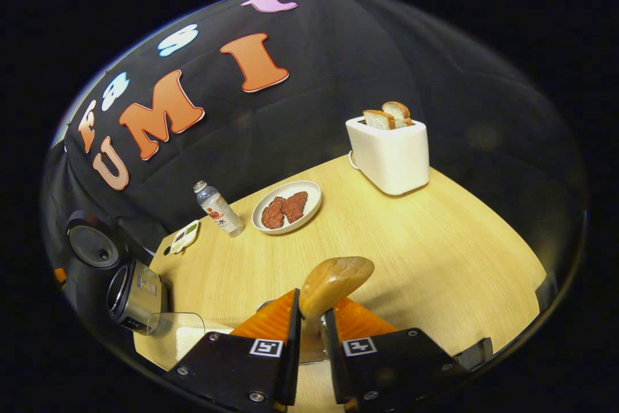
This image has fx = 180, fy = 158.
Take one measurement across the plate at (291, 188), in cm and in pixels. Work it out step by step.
True size ≈ 22.4 cm
Edge pixels: (253, 225), (321, 191)
Size in the image = √((321 - 253)² + (225 - 191)²) = 76 px
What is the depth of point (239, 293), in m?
0.35
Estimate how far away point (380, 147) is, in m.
0.34
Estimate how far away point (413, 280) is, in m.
0.25
